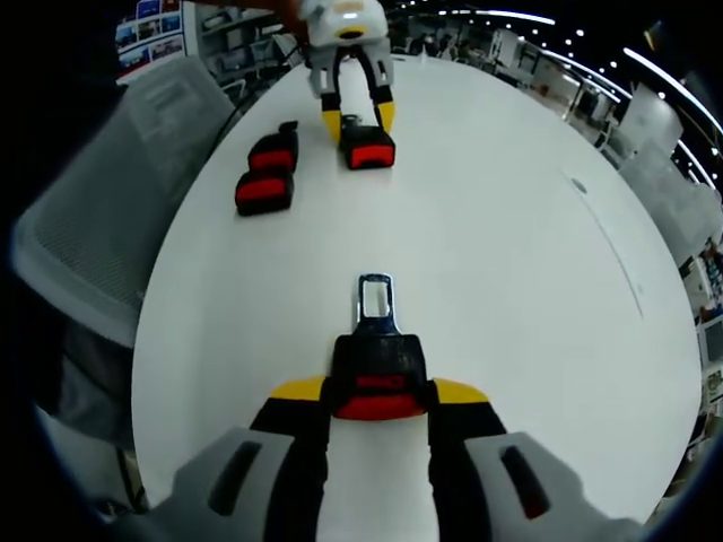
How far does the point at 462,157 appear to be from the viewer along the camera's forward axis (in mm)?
265

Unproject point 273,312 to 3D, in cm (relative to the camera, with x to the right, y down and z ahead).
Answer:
(-6.4, 2.4, 15.1)

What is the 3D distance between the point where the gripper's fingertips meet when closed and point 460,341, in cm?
6.3

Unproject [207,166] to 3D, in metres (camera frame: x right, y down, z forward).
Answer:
(-0.219, -0.149, 0.243)

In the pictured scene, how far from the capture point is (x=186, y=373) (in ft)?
0.40

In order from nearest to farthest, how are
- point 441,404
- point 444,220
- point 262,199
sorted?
point 441,404 → point 262,199 → point 444,220

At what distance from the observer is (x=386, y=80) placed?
0.20 meters

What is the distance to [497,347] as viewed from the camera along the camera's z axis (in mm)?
145

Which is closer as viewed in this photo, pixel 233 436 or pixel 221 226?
pixel 233 436

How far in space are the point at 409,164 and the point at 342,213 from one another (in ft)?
0.36

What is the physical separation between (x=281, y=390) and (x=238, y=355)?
6.7 centimetres

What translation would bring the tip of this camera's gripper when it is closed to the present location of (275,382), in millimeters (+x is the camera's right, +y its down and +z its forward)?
(-61, 3, 2)

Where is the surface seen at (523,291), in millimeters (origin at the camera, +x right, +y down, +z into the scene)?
(128, 13, 169)

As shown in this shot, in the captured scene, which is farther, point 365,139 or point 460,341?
point 365,139

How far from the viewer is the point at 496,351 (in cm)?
14.3

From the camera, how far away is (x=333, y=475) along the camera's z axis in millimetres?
101

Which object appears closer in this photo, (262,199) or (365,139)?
(262,199)

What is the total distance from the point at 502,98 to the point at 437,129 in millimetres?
566

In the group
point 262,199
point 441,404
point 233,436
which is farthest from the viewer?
point 262,199

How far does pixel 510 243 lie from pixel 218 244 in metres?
0.26

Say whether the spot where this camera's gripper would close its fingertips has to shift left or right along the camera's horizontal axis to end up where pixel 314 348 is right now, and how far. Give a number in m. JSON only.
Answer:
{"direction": "left", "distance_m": 0.038}

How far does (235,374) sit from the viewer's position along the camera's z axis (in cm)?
12.7

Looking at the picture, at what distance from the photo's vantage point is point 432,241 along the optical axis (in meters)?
0.19

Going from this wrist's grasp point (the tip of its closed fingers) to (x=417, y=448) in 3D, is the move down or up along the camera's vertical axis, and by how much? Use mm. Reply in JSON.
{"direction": "down", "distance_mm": 39}

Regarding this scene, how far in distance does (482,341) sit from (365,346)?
0.08 metres

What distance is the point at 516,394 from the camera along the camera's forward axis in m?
0.13

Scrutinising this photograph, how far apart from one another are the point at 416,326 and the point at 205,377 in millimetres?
148
